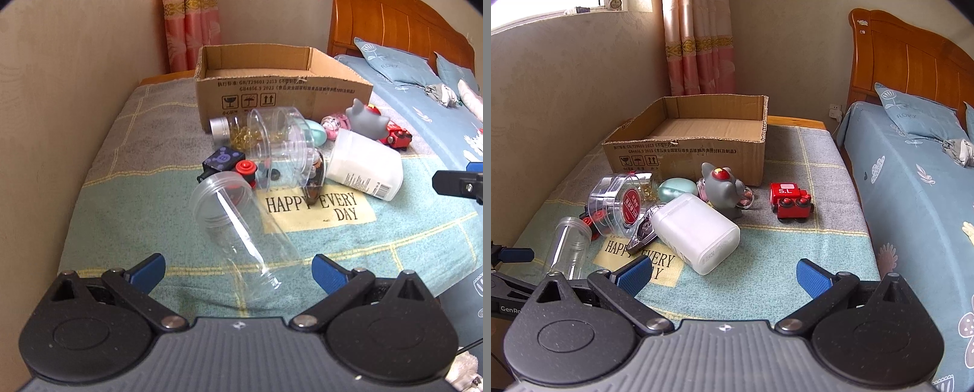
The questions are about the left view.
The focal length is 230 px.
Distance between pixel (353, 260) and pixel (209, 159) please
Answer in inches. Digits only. 6.5
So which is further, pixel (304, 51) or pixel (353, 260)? pixel (304, 51)
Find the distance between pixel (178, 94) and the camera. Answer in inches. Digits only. 14.3
